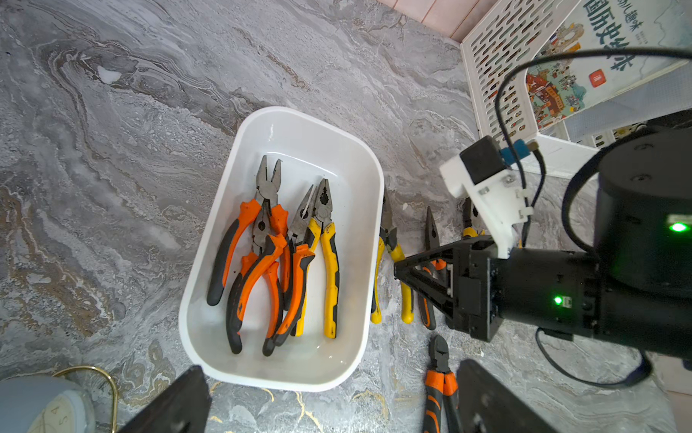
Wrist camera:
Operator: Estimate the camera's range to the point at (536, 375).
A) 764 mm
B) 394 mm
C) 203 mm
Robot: B
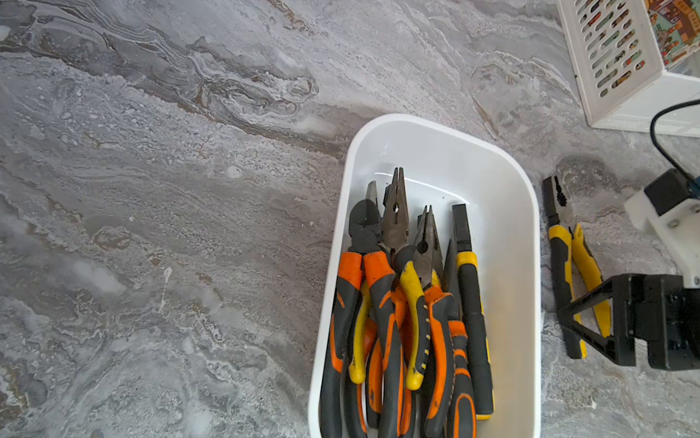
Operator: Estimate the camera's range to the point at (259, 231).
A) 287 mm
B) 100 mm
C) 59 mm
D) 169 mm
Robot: A
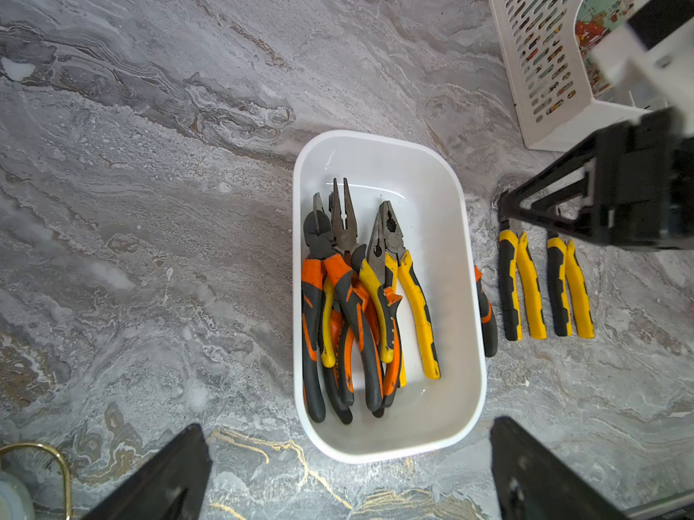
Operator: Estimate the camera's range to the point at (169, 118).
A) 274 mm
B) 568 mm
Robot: A
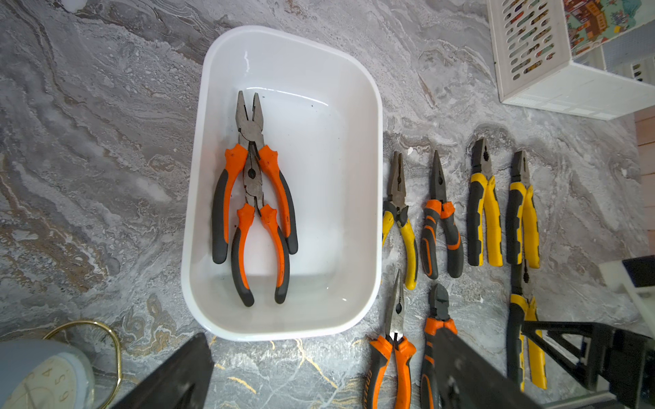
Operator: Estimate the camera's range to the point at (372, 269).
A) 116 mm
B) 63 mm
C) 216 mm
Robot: C
